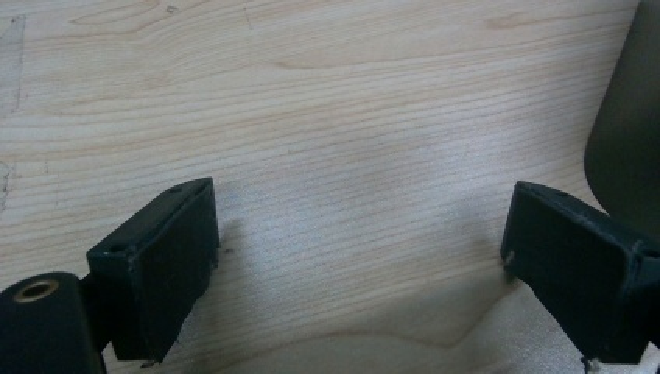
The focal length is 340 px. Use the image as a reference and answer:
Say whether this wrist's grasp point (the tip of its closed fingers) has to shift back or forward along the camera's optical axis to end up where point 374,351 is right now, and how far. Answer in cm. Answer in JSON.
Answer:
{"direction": "back", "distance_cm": 2.1}

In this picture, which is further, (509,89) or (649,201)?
(509,89)

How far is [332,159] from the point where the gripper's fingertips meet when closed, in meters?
0.020

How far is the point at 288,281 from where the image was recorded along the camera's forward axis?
0.100 m

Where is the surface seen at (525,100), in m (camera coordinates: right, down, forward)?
(0.075, -0.033, 0.130)

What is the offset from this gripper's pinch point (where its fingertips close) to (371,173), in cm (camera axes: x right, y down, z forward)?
(0.4, -1.2, 0.3)

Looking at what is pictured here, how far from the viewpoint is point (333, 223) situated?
108 mm

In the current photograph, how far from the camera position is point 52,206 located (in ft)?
0.355

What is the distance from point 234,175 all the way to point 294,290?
0.144 ft

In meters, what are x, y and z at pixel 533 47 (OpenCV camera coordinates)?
(0.086, -0.059, 0.142)

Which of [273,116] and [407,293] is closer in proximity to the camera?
[407,293]

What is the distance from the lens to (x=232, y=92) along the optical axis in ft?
0.424

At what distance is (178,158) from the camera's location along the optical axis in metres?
0.117

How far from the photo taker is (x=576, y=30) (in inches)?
5.79

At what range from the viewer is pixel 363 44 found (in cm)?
14.1

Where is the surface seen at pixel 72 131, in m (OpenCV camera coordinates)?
(-0.093, -0.020, 0.121)

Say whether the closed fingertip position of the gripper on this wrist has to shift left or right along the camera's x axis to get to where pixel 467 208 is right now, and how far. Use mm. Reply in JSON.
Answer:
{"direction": "right", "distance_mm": 36}

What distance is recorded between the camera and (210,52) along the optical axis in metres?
0.138

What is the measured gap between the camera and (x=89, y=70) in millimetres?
133

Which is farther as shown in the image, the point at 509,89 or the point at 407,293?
the point at 509,89

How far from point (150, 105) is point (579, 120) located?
0.162m

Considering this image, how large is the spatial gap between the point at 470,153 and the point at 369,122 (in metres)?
0.038

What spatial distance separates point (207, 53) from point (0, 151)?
0.080 meters

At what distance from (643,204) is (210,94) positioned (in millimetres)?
147

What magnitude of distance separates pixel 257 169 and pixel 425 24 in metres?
0.098
